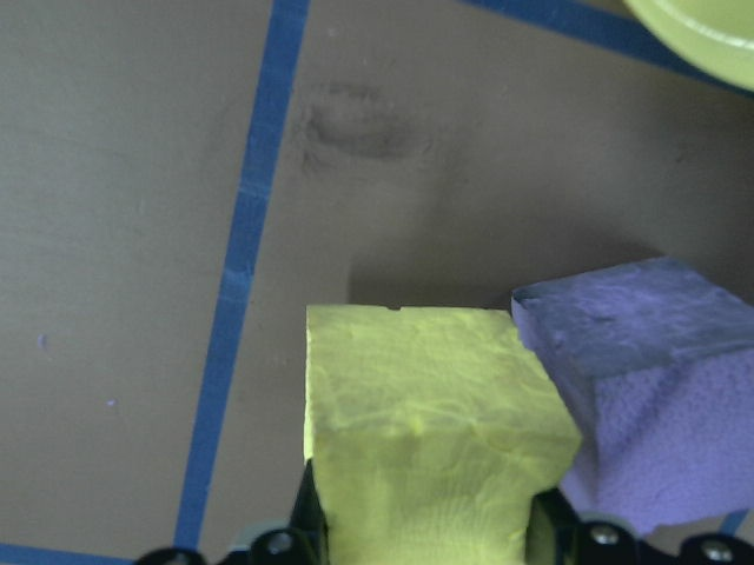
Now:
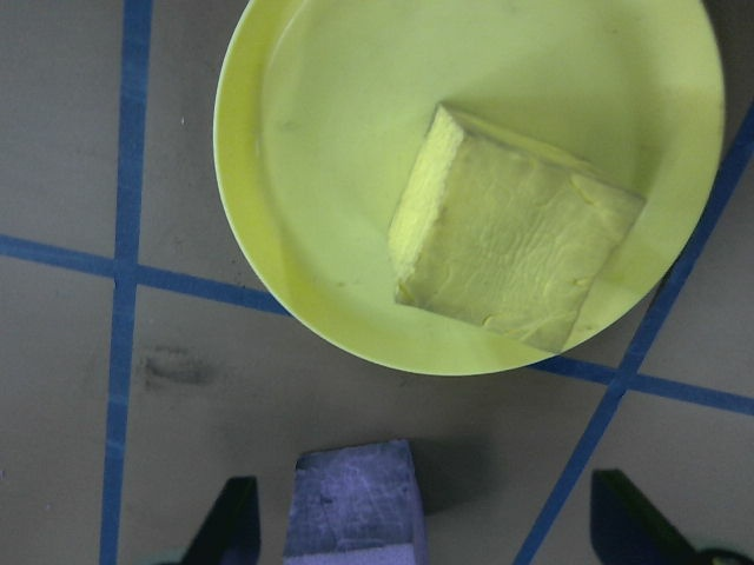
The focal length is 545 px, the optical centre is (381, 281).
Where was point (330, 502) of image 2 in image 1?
[611, 320]
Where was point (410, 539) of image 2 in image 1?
out of view
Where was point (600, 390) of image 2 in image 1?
out of view
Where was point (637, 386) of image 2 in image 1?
out of view
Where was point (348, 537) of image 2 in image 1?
[683, 346]
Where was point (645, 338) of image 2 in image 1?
out of view
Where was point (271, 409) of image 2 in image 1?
[486, 205]
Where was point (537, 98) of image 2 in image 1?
out of view
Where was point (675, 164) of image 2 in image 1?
out of view
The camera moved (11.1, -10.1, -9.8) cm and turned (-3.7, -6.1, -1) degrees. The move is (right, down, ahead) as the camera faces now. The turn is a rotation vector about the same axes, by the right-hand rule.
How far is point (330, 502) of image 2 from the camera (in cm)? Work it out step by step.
In image 1: (611, 320)
Lens distortion: small
Corrected for the turn = (611, 320) rotated by (3.7, 6.1, 1) degrees = (682, 291)
Disparity in x = 682 - 330 = 352 px
Pixels from centre = 682 - 381 = 301 px
Depth = (focal length * move right - pixels from centre * move ahead) / disparity = (545 * 11.1 - 301 * (-9.8)) / 352 = (6049.5 - (-2949.8)) / 352 = 8999.3 / 352 = 25.6 cm
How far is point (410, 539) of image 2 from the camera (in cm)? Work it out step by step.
In image 1: out of view, so can't triangulate
Estimated depth ≈ 22.9 cm
